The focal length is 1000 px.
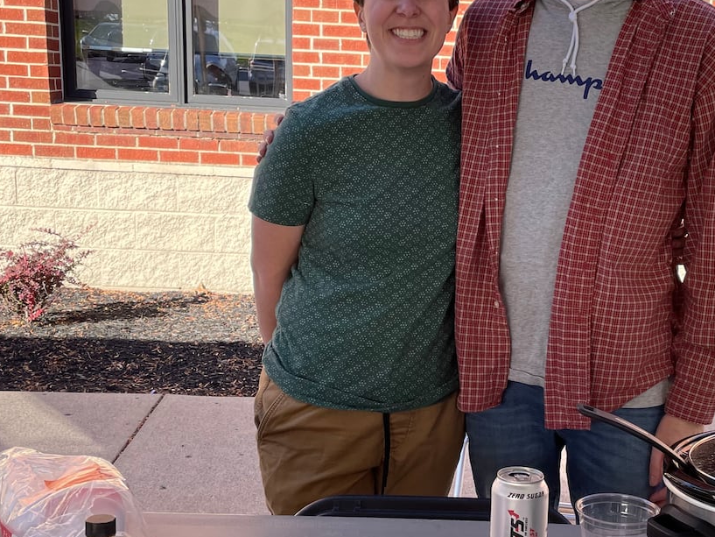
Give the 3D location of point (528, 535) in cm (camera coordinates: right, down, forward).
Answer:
(26, 41, 151)

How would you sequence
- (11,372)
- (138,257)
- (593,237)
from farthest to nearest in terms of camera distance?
(138,257) → (11,372) → (593,237)

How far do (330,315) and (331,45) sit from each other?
4.71 metres

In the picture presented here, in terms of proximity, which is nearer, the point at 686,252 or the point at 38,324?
the point at 686,252

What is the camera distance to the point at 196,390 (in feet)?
17.6

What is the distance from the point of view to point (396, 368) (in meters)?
2.21

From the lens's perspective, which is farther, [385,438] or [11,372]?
[11,372]

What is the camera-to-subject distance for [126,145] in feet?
22.4

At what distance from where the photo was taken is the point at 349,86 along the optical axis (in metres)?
2.27

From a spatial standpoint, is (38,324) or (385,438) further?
(38,324)

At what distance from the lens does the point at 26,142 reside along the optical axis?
689 centimetres

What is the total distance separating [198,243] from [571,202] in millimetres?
5012

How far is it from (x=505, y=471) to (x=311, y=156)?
0.91 meters

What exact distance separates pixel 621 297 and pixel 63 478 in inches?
46.0

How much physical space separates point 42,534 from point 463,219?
1.05 meters

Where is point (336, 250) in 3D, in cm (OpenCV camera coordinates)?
(-4, -4, 221)

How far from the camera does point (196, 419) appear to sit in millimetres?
4900

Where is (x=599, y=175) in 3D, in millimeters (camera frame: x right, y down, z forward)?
(522, -200, 2115)

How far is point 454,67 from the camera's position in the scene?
96.7 inches

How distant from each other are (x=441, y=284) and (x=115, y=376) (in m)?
3.67

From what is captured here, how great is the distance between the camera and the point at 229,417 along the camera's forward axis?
495cm

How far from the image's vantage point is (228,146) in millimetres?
6770

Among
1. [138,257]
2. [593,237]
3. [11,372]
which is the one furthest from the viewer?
[138,257]
